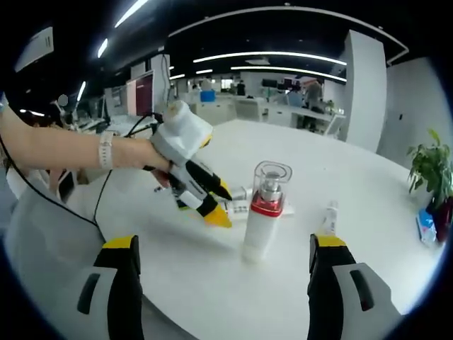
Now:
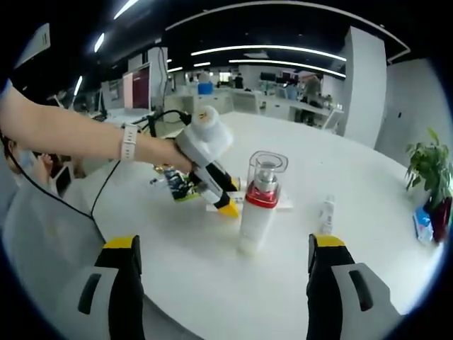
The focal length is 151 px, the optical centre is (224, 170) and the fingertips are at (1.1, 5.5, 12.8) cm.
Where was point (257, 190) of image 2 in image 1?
[262, 200]
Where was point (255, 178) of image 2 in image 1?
[260, 188]
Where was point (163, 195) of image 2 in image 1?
[167, 203]
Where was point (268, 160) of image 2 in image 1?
[273, 170]
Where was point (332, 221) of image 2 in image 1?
[335, 227]
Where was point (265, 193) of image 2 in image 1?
[269, 202]
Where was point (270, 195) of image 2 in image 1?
[274, 204]
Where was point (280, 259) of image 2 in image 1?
[284, 266]
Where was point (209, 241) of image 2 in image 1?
[212, 248]
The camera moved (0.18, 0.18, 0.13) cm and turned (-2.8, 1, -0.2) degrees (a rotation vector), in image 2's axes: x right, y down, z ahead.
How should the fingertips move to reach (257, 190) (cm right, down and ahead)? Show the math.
Same point in image 1: (262, 200)
Lens distortion: small
With the camera's turn undone = (262, 200) rotated by (2.8, -1, 0.2) degrees = (259, 192)
Disparity in x = 259 - 257 = 2 px, too small to triangulate
Depth ≈ 15.9 cm
Right of the camera ≈ 3.7 cm
Down from the camera ≈ 2.2 cm
Offset = (right, down, depth) - fingertips = (3.7, 2.2, 15.9) - (1.1, 5.5, 12.8) = (2.6, -3.3, 3.1) cm
Would the fingertips close on that exact spot? no
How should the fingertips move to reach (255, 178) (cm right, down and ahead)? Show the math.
Same point in image 1: (260, 188)
Lens distortion: small
With the camera's turn undone = (260, 188) rotated by (2.8, -1, 0.2) degrees = (257, 181)
Disparity in y = 181 - 178 = 3 px, too small to triangulate
Depth ≈ 15.7 cm
Right of the camera = (x - centre x) × depth / focal length = (255 - 224) × 15.7 / 151 = 3.2 cm
Down from the camera = (y - centre y) × depth / focal length = (178 - 170) × 15.7 / 151 = 0.8 cm
Offset = (right, down, depth) - fingertips = (3.2, 0.8, 15.7) - (1.1, 5.5, 12.8) = (2.1, -4.7, 2.9) cm
Would the fingertips close on that exact spot? no
